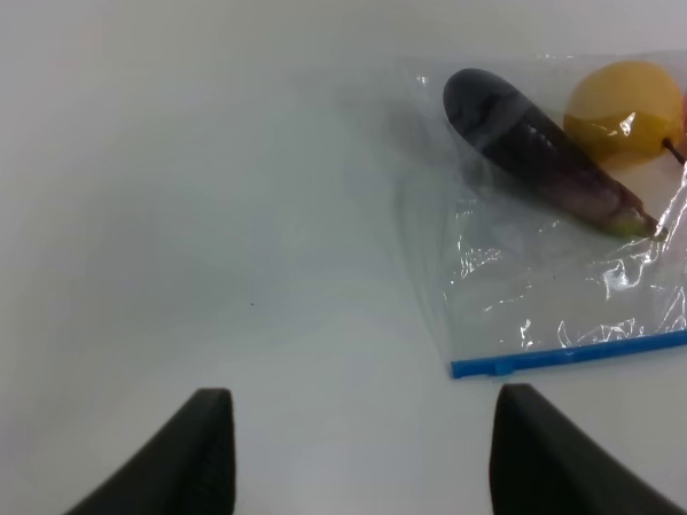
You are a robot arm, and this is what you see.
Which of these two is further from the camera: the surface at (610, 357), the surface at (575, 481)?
The surface at (610, 357)
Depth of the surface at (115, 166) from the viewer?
0.401 metres
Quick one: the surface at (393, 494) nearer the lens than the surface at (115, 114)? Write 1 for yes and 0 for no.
1
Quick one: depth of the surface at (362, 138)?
0.423 metres
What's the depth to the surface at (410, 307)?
0.360 metres
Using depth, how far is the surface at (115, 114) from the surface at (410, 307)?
0.216 metres
